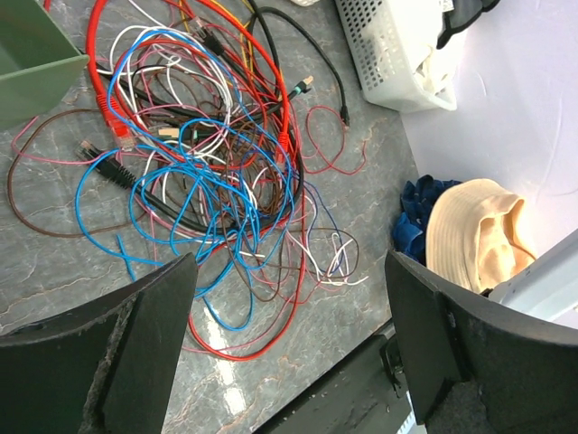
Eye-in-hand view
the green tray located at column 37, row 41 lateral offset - left: 153 mm
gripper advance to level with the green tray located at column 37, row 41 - 137 mm
